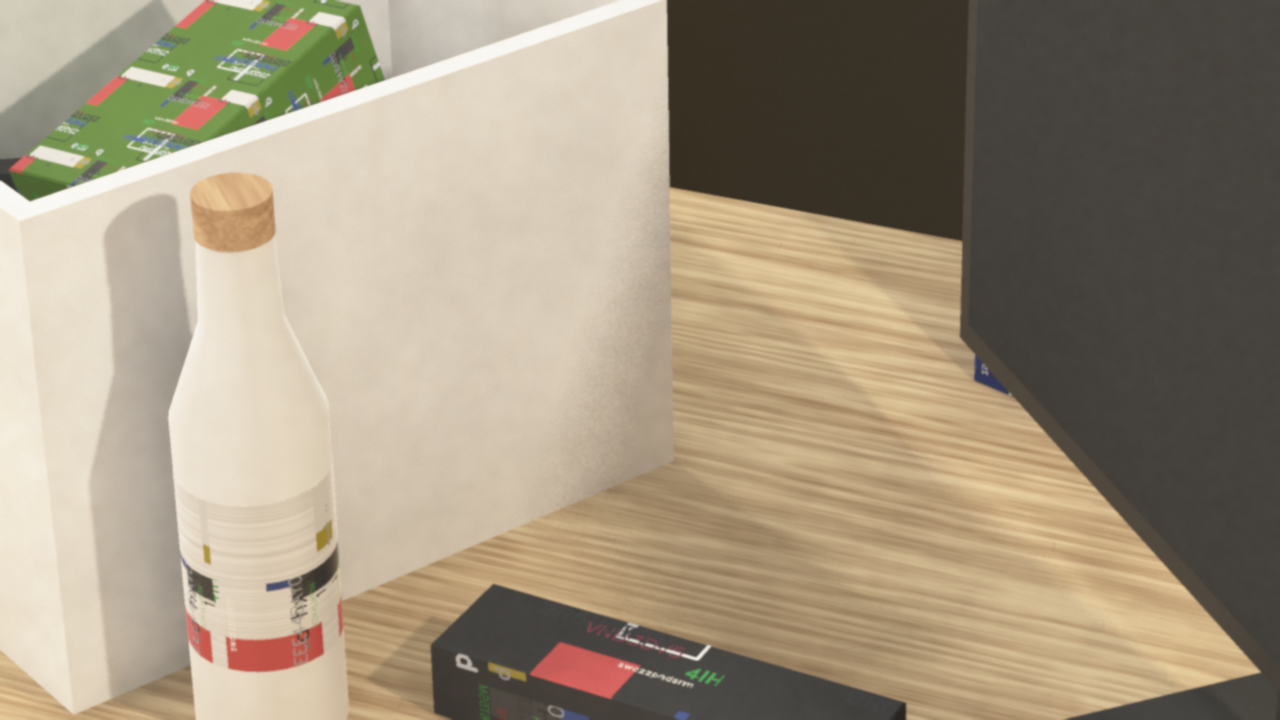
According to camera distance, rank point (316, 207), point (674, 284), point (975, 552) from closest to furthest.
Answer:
point (316, 207)
point (975, 552)
point (674, 284)

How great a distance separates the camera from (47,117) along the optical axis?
1644 mm

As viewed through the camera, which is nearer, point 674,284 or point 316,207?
point 316,207

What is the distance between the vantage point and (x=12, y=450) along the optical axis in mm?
1493

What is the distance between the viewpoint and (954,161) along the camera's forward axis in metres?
2.172

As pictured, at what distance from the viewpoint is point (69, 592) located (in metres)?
1.504

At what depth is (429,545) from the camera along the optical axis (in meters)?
1.615

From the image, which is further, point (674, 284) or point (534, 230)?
point (674, 284)

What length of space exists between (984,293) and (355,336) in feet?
0.845

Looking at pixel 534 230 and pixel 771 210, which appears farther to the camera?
pixel 771 210

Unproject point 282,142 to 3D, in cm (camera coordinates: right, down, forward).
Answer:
(-13.6, -8.3, 148.1)

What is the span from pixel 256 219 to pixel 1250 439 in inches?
14.35

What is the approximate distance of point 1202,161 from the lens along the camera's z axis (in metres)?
1.372

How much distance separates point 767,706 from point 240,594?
203 millimetres

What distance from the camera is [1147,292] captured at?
1.436 m

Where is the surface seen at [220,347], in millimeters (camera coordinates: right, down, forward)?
(-154, -5, 1428)

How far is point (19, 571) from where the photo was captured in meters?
1.527

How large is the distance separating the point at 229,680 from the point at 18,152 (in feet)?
0.922

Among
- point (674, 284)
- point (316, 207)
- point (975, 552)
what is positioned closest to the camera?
point (316, 207)

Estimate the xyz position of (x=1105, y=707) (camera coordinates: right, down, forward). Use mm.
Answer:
(182, 136, 1522)

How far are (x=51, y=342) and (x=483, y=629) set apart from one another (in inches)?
8.05

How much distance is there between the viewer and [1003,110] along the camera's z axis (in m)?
1.531

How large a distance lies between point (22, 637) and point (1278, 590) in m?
0.501
